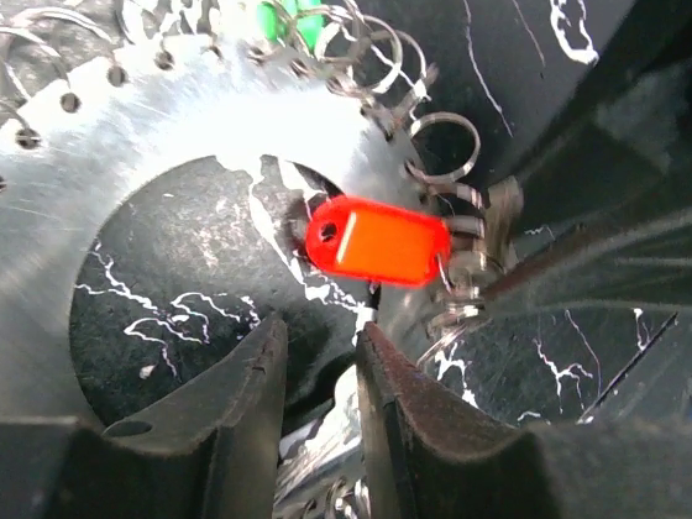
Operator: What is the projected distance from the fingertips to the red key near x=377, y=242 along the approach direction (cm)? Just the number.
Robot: 1.9
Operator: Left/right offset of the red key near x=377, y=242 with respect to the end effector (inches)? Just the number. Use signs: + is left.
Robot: -0.7
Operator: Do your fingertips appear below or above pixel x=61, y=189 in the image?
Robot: below
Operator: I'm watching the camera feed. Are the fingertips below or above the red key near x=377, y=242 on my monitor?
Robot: below
